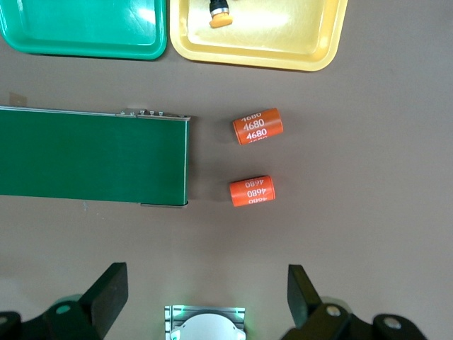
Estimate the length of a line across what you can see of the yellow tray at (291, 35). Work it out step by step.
Physical size: about 26.6 cm
Opposite edges: (170, 35), (340, 35)
Apparent size = 340 - 170 = 170 px
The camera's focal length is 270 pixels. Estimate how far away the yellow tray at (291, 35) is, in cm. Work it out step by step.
Depth = focal length * physical size / apparent size = 270 * 26.6 / 170 = 42.2 cm
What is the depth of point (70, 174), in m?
0.456
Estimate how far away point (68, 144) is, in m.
0.436
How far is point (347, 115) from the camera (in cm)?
49.9
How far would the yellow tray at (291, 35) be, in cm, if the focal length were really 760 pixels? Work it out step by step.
Depth = focal length * physical size / apparent size = 760 * 26.6 / 170 = 118.9 cm
